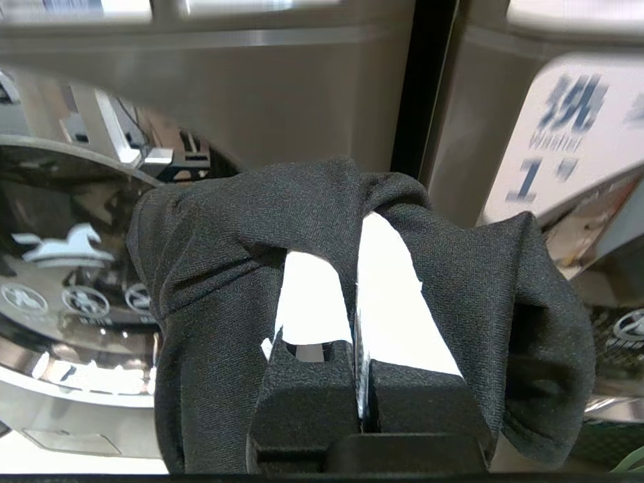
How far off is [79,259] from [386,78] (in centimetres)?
36.2

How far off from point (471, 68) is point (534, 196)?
122 millimetres

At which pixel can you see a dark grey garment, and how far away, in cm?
[225, 267], 13.5 cm

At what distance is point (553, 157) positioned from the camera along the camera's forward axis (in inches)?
13.25

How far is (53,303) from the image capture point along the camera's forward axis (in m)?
0.51

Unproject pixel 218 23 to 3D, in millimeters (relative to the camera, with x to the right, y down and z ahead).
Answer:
(-67, -140, 280)

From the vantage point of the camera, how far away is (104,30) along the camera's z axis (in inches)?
10.84

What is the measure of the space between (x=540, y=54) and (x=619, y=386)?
0.51 metres

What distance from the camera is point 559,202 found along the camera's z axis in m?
0.37

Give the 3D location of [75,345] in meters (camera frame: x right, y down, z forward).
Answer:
(-0.329, 0.139, 0.574)

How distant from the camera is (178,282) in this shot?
13.7 cm

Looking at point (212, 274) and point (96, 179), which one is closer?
point (212, 274)

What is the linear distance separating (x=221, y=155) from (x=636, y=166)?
1.050 ft

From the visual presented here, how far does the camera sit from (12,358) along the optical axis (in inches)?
22.89

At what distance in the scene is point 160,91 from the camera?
0.31 m

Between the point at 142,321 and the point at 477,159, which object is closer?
the point at 477,159

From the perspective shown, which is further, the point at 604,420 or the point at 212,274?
the point at 604,420

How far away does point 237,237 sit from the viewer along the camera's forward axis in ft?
0.44
